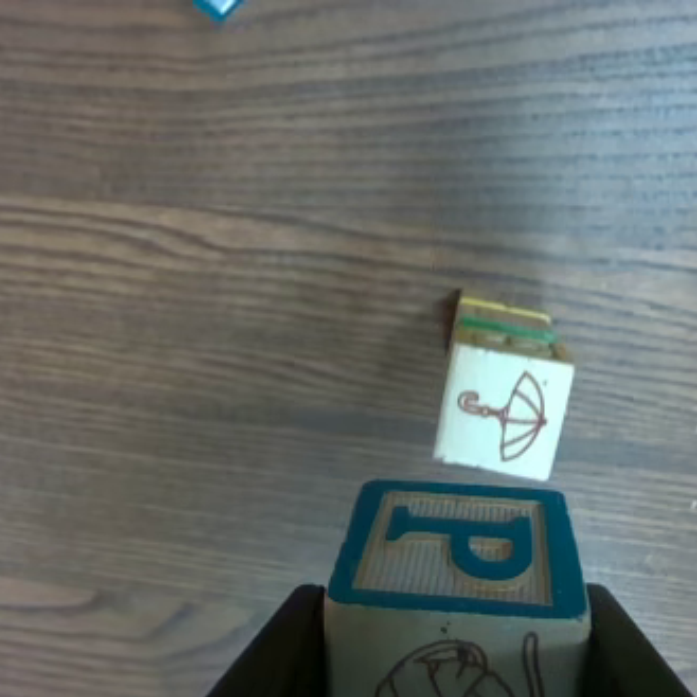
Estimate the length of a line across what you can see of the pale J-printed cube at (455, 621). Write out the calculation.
True span ~ 3.0 cm
Endpoints: (325, 621), (587, 621)
Apparent span = 587 - 325 = 262 px
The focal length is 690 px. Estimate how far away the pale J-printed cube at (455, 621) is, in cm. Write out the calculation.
Distance = focal length * true span / apparent span = 690 * 3.0 / 262 = 7.9 cm
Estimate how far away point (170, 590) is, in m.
0.289
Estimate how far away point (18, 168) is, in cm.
25.1
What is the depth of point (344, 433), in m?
0.267
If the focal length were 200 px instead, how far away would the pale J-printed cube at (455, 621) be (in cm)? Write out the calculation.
Distance = focal length * true span / apparent span = 200 * 3.0 / 262 = 2.3 cm
